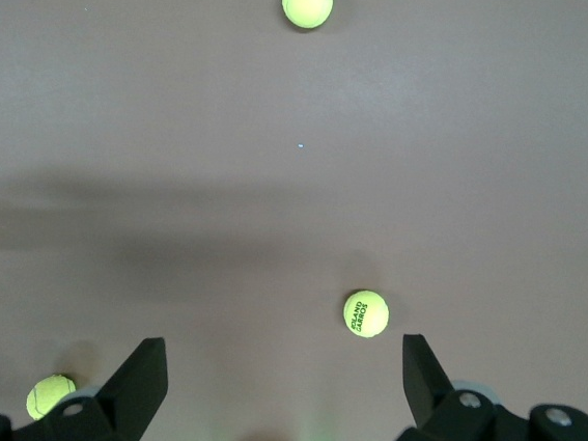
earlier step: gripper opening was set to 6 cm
Not the length, the width: how wide is the ball located at x=366, y=314 (cm)?
=> Somewhere near 6.8 cm.
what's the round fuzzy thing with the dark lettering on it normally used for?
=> it's a tennis ball, normally hit back and forth with rackets in a game of tennis.
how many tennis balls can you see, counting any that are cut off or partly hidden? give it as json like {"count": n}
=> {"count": 3}
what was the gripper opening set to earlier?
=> the gripper opening was set to 6 cm.
the depth at the ball located at x=366, y=314 (cm)?
=> Approximately 58.9 cm.
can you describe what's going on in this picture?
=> the camera looks at a plain grey surface with a few yellow-green tennis balls spread out on it. two black gripper fingers reach in from the bottom corners, and soft shadows fall across the surface.
